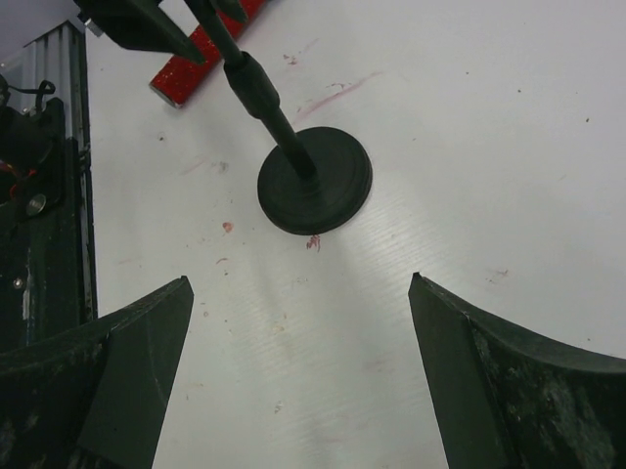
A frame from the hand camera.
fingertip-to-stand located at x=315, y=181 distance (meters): 0.209
